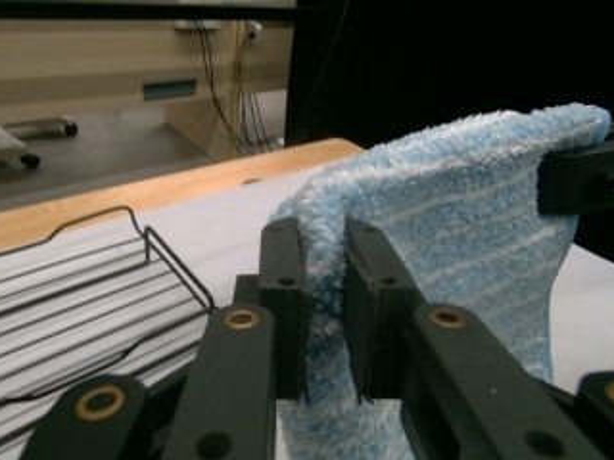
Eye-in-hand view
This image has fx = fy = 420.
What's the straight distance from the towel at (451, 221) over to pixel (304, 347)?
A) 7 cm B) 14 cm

A) 7 cm

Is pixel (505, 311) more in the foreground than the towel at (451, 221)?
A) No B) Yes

A) No

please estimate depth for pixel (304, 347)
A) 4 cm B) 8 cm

B) 8 cm

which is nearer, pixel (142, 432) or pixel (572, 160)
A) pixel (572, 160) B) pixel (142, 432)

B) pixel (142, 432)

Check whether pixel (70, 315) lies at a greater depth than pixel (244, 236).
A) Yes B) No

B) No

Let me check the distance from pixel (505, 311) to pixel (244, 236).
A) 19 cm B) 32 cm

B) 32 cm

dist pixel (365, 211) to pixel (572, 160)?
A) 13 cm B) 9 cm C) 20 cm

B) 9 cm

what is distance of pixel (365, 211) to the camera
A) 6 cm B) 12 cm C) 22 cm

B) 12 cm

